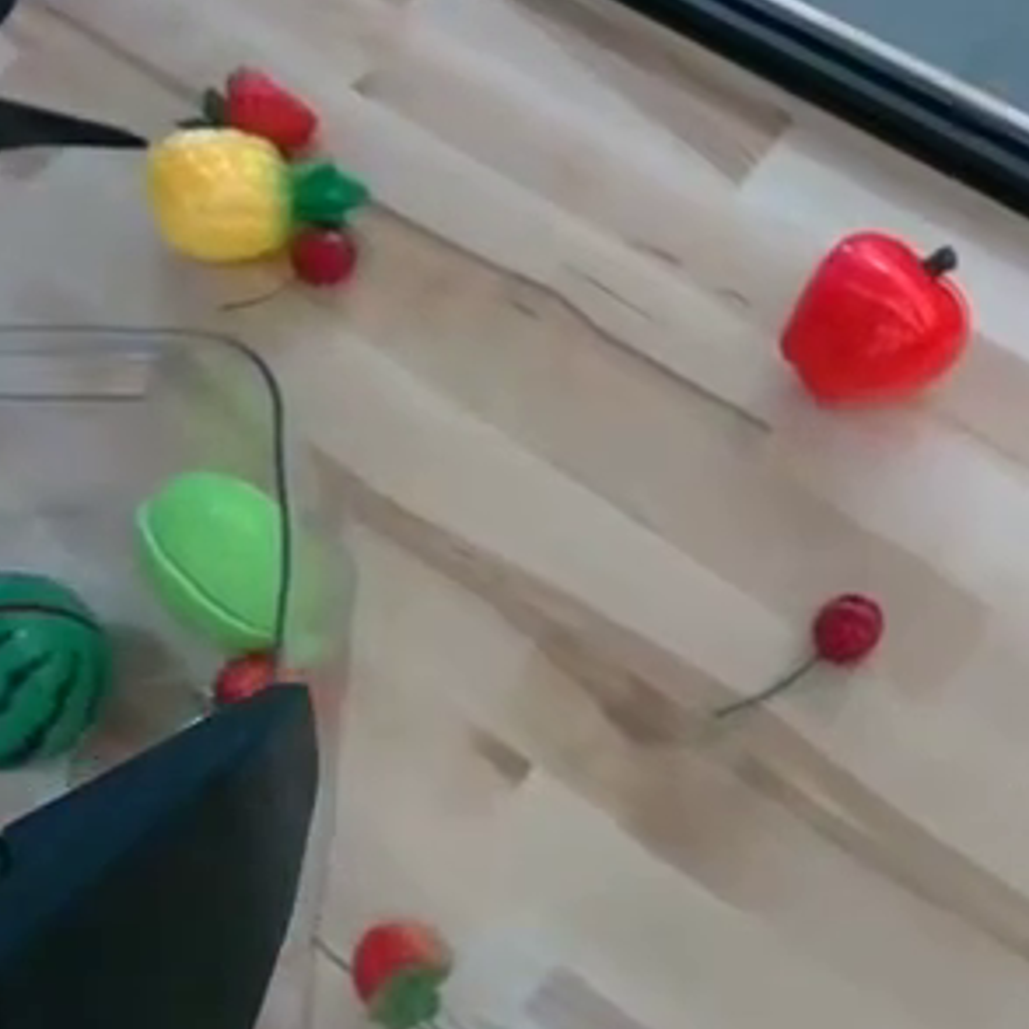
Operator: If the picture were gradually cropped from its left side, which of the red pepper-like fruit seen at (876, 334) or the strawberry seen at (400, 957) would survive longer?
Robot: the red pepper-like fruit
Operator: Suppose the camera faces due south. Is the small red cherry seen at (323, 257) on the west or east side of the red pepper-like fruit seen at (876, 334)?
Robot: east
Operator: Pushing it toward the image centre, which direction does the small red cherry seen at (323, 257) go: left or right?
Robot: right
Operator: If a sorter got both items wrong, which would it have put in the 'large' bin: the strawberry seen at (400, 957) or the red pepper-like fruit seen at (876, 334)?
Robot: the strawberry
